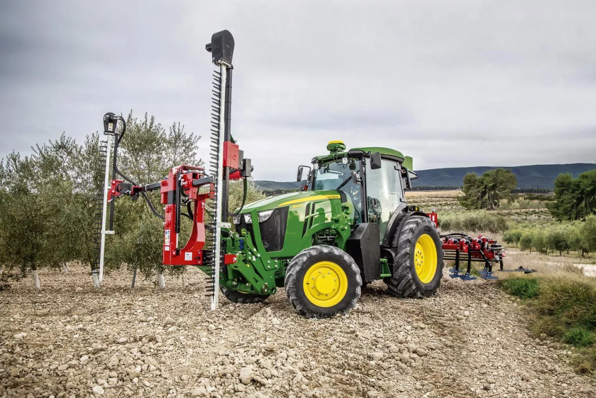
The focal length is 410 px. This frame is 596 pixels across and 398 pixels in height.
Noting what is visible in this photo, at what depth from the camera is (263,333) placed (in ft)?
15.8

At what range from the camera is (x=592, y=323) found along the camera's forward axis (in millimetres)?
5367

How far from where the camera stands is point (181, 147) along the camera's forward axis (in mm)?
13242

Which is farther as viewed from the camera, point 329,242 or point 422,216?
point 422,216

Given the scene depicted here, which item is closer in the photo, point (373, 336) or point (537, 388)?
point (537, 388)

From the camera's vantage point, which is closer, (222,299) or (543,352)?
(543,352)

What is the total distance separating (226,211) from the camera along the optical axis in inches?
193

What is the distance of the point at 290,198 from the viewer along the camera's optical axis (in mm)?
6219

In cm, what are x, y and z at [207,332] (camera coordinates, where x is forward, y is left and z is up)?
(502, 111, -164)

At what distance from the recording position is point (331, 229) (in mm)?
6543

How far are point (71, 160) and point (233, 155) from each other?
36.2 feet

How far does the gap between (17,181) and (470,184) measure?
48.6m

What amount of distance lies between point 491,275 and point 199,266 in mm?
6307

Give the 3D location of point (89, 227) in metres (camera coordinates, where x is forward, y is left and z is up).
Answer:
(8.95, 4.57, -0.62)

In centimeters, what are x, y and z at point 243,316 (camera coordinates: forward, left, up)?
(575, 77, -166)

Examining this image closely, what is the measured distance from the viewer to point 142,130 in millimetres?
12164

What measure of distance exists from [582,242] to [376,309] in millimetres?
18124

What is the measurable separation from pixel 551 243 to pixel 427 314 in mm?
18831

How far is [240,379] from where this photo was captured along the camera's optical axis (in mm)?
3590

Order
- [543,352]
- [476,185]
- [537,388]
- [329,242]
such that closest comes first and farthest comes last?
[537,388] → [543,352] → [329,242] → [476,185]

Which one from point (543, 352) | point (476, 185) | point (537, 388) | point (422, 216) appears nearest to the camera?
point (537, 388)

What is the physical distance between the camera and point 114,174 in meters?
6.40

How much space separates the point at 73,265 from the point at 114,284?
6.58 metres
